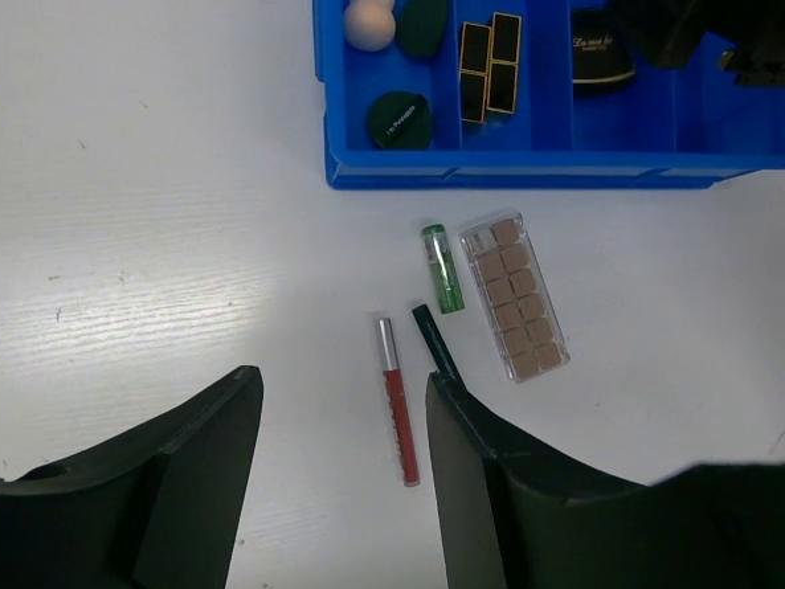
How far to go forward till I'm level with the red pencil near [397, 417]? ~115 mm
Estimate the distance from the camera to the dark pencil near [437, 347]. ~402 mm
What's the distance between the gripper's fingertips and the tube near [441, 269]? ~265 mm
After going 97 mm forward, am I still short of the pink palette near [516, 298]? yes
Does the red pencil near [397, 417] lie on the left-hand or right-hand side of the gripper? right
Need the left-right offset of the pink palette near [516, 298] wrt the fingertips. 128 mm right
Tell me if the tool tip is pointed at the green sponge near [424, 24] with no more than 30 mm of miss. no
